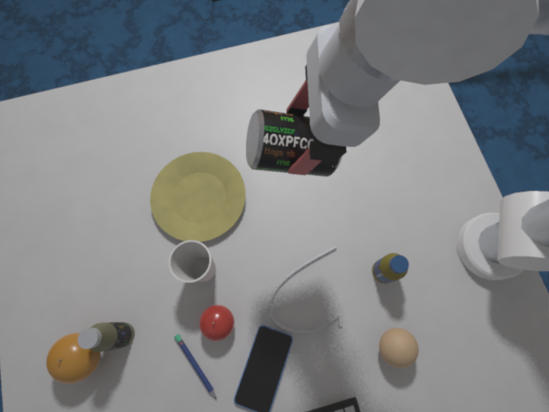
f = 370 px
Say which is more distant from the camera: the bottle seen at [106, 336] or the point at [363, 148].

The point at [363, 148].

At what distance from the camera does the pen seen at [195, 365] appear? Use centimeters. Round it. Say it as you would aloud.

Sixty-six centimetres.

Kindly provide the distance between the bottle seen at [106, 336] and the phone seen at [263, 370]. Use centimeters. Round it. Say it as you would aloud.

Twenty-seven centimetres.

